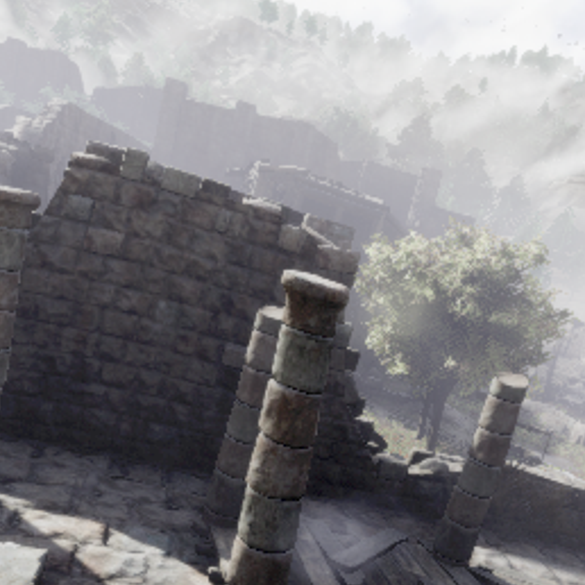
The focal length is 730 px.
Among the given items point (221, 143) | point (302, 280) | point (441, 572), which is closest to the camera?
point (302, 280)

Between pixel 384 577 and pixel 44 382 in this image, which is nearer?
pixel 384 577

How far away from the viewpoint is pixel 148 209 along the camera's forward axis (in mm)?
12229

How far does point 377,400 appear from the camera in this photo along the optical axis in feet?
112

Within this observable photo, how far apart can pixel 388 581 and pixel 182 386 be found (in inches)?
195

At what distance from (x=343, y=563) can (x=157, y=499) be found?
3180mm

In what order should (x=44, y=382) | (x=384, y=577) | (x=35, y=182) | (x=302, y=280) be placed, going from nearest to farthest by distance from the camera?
(x=302, y=280) < (x=384, y=577) < (x=44, y=382) < (x=35, y=182)

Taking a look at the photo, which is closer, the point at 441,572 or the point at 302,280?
the point at 302,280

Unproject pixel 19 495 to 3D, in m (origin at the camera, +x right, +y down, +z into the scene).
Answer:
(-3.68, 2.82, 10.01)

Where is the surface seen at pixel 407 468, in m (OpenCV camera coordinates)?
(2.15, 3.31, 13.05)

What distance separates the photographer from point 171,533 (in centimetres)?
981

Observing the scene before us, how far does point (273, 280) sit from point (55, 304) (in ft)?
11.4

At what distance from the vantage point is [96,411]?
12366 millimetres

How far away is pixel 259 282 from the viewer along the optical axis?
12478 millimetres

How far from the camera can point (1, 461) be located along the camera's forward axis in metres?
11.1

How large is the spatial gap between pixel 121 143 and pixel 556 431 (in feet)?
97.3

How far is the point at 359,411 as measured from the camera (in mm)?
13305

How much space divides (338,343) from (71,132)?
29114 mm

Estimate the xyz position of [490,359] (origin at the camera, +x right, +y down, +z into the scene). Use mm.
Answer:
(6211, 2141, 21986)

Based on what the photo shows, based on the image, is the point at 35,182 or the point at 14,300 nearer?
the point at 14,300

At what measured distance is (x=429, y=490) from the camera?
13193 millimetres

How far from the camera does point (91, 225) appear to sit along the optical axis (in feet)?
39.9

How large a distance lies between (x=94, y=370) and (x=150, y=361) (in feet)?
3.00
